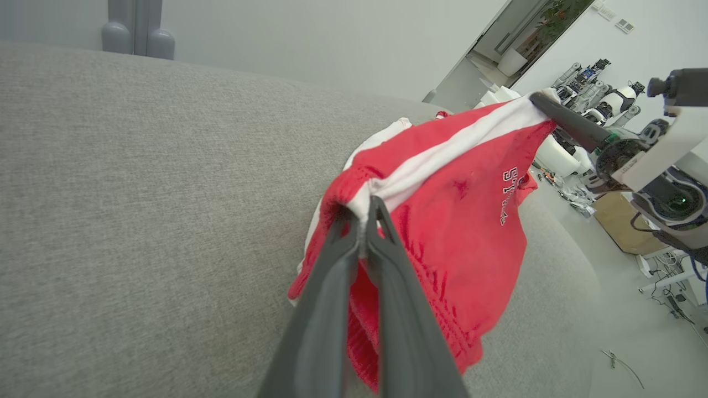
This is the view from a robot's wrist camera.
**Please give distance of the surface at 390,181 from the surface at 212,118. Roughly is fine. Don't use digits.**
seventeen centimetres

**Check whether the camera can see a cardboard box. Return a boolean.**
true

